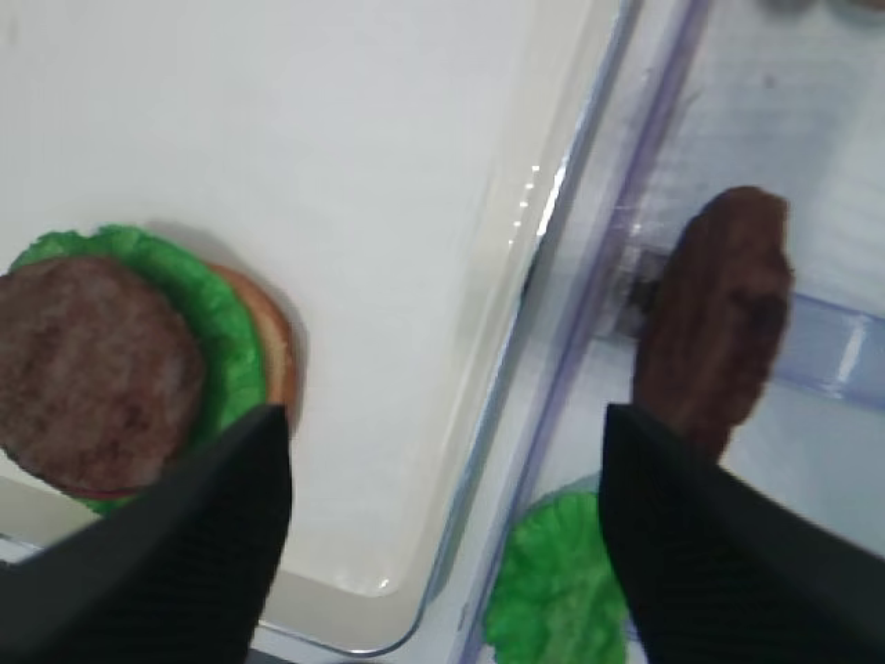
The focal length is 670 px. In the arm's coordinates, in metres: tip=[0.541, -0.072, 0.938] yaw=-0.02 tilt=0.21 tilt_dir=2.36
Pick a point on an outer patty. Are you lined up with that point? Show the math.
Outer patty: pixel (103, 370)
Going straight down, the gripper lands at: (501, 288)
Error right in the picture ≈ -0.142 m
Error up in the picture ≈ -0.026 m
Picture right, in the arm's axes = (cos(yaw), sin(yaw)) = (cos(-0.02), sin(-0.02)) = (1.000, -0.020)
Picture up, in the arm's axes = (-sin(yaw), cos(yaw)) = (0.020, 1.000)
Move = error right · picture right + error up · picture up = -0.142 · (1.000, -0.020) + (-0.026) · (0.020, 1.000) = (-0.143, -0.023) m
Goal = tip + move = (0.541, -0.072) + (-0.143, -0.023) = (0.398, -0.095) m
Distance to move = √((-0.143)² + (-0.023)²) = 0.145 m
Lined up (within 0.02 m)? 0.145 ≥ 0.02, so no
